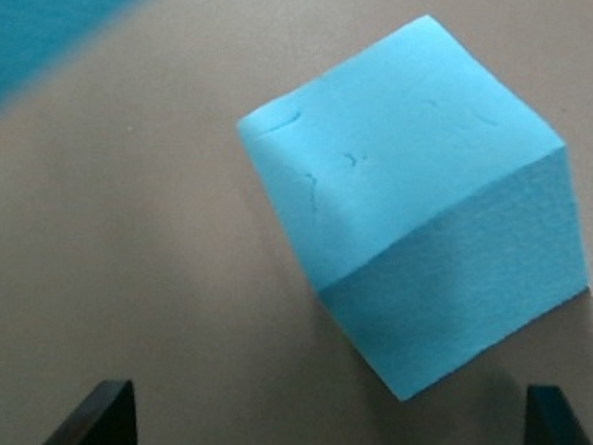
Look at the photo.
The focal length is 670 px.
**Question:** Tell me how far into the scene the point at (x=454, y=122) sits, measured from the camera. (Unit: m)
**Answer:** That's 0.147 m.

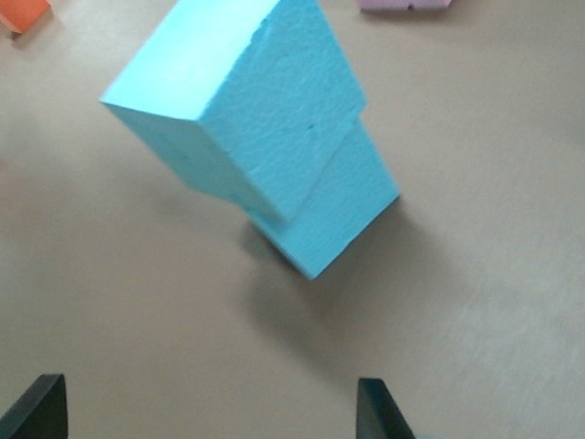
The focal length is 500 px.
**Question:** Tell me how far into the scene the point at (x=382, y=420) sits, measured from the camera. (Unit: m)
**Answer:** That's 0.125 m.

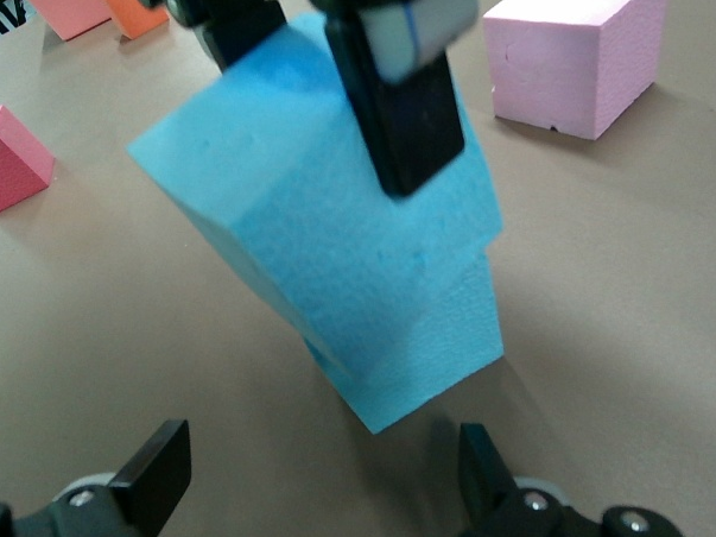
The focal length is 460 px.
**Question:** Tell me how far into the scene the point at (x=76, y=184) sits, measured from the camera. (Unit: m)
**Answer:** That's 0.405 m.

